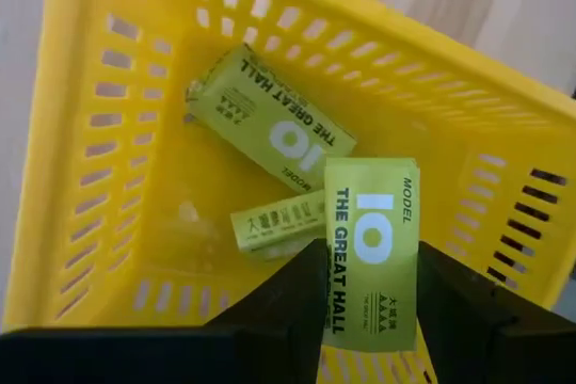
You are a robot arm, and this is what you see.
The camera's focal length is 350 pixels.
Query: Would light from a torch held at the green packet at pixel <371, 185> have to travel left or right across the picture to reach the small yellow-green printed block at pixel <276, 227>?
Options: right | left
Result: left
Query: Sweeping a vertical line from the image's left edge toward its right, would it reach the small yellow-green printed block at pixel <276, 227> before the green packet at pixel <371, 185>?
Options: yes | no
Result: yes
